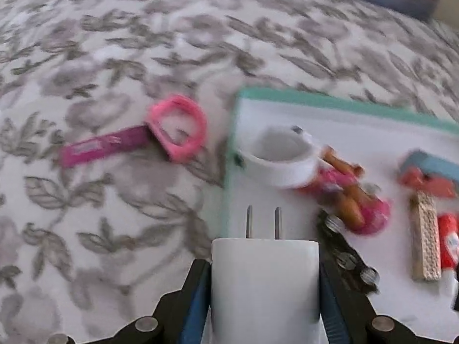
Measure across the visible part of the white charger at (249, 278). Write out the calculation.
True size ≈ 3.9 cm
Opposite edges: (211, 279), (318, 278)
Apparent size = √((318 − 211)² + (279 − 278)²) = 107 px
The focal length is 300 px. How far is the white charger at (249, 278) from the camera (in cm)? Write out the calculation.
Distance from the camera = focal length × true size ÷ apparent size = 300 × 3.9 ÷ 107 = 10.9 cm
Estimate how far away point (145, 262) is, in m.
0.21
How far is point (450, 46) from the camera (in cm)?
41.0
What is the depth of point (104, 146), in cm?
23.4
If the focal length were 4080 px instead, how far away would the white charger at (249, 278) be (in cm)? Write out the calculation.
Distance from the camera = focal length × true size ÷ apparent size = 4080 × 3.9 ÷ 107 = 148.7 cm
